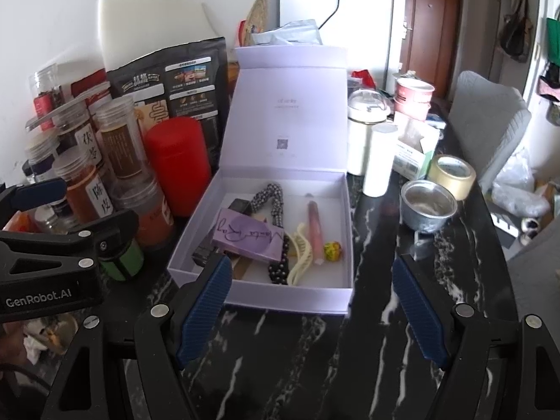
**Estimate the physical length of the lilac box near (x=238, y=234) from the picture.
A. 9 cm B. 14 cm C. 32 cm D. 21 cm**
A

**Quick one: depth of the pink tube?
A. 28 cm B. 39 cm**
B

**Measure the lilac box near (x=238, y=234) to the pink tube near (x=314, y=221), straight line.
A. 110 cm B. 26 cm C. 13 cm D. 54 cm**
C

